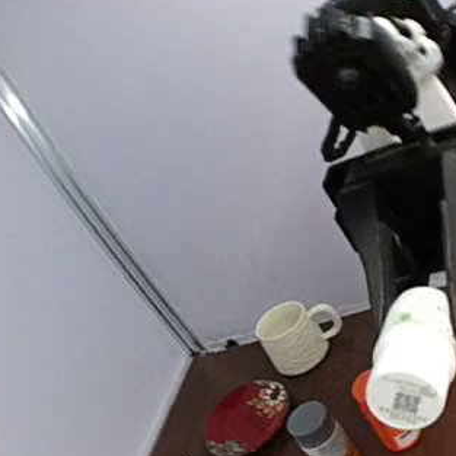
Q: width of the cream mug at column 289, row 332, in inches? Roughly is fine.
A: 5 inches
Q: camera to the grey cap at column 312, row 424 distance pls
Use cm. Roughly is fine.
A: 54 centimetres
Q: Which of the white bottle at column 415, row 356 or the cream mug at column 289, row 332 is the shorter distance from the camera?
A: the white bottle
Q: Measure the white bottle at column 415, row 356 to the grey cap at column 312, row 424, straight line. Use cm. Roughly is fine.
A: 42 centimetres
